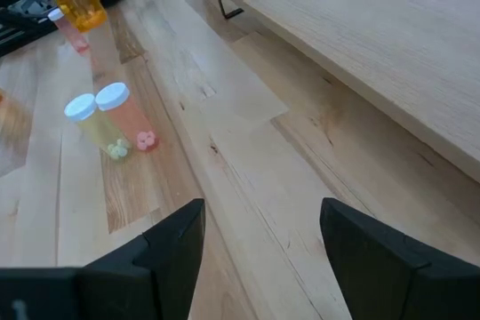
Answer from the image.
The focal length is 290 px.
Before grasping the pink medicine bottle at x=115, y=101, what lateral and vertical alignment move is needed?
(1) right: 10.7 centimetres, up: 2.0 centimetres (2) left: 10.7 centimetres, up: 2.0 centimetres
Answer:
(2)
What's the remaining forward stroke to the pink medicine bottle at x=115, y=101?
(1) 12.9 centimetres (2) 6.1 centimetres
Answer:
(1)
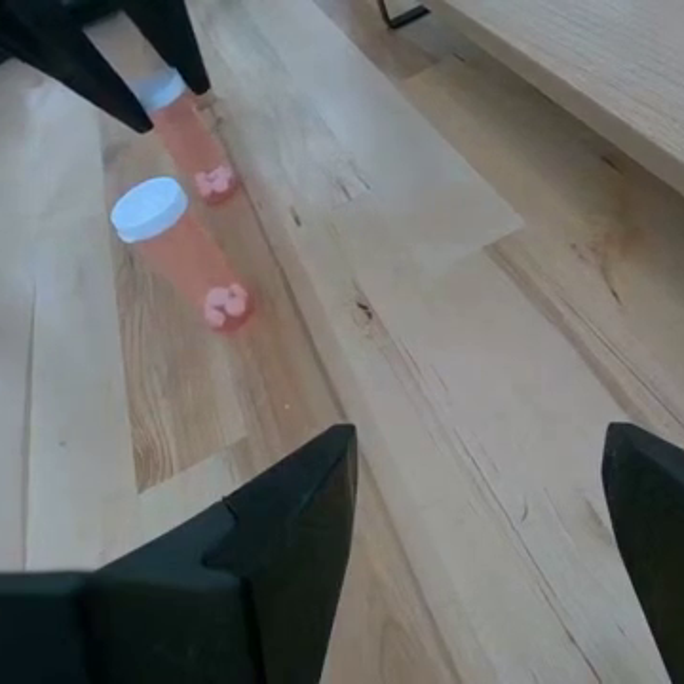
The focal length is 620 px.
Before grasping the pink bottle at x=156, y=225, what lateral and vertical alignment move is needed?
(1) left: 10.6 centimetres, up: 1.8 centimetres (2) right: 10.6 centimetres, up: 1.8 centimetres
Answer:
(1)
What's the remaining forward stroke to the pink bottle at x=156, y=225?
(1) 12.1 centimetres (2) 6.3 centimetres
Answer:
(1)
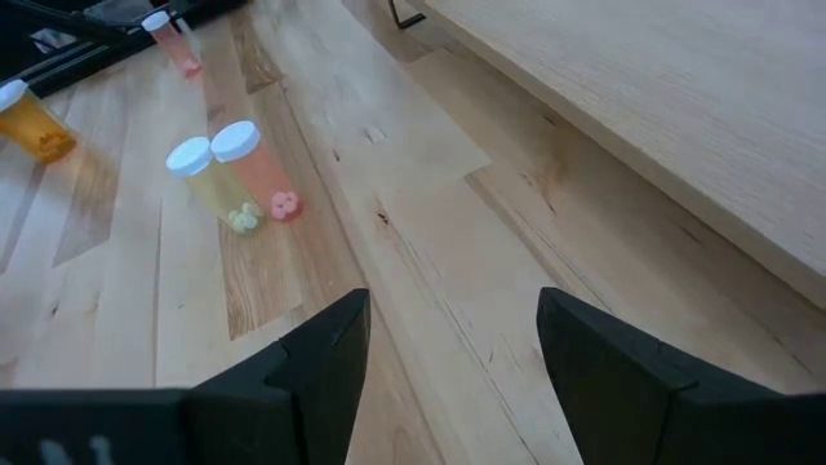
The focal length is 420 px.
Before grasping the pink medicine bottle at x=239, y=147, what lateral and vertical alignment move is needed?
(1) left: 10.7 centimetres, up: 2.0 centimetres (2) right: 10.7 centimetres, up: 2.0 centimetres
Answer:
(1)
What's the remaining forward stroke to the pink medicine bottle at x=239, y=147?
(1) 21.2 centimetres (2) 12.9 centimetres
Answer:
(2)
